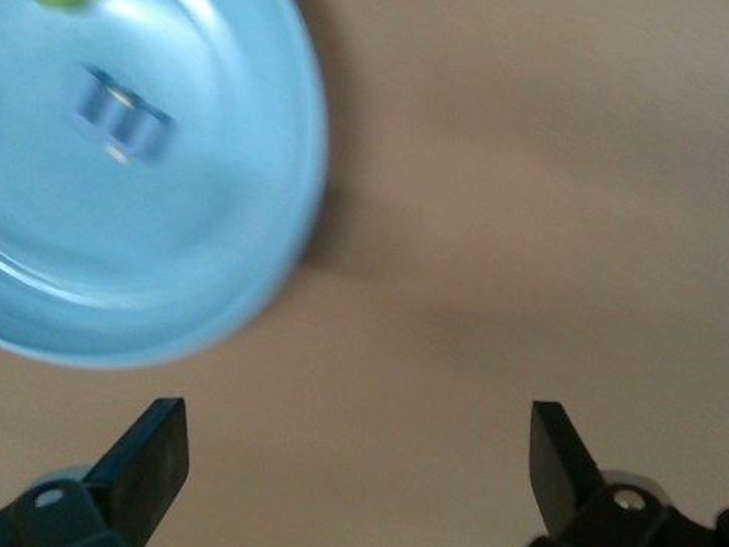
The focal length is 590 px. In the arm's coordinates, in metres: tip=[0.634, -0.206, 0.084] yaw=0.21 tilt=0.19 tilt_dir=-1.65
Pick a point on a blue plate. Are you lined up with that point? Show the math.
Blue plate: at (77, 243)
Spot straight below the gripper: (381, 302)
Error right in the image ≈ -0.128 m
Error up in the image ≈ 0.028 m
Image right, in the arm's axes = (cos(yaw), sin(yaw)) = (cos(0.21), sin(0.21)) = (0.978, 0.208)
Image up, in the arm's axes = (-sin(yaw), cos(yaw)) = (-0.208, 0.978)
Move = error right × image right + error up × image up = -0.128 × (0.978, 0.208) + 0.028 × (-0.208, 0.978) = (-0.131, 0.001) m
New position = tip + move = (0.634, -0.206) + (-0.131, 0.001) = (0.503, -0.205) m
Distance to move = √((-0.131)² + 0.001²) = 0.131 m
Lined up (within 0.02 m)? 0.131 ≥ 0.02, so no
